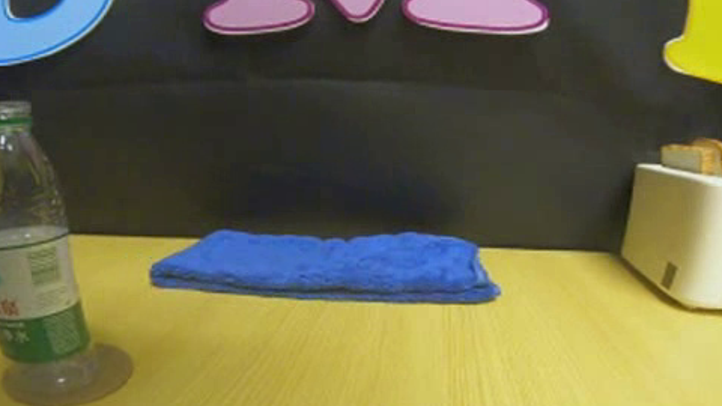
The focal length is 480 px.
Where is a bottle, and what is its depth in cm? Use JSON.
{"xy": [62, 372], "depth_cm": 28.8}
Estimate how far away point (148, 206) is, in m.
0.669
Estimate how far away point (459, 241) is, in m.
0.609
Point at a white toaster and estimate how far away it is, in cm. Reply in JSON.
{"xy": [704, 244], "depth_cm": 36.9}
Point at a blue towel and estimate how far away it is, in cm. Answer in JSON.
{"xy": [411, 266], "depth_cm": 51.6}
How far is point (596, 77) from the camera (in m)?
0.478
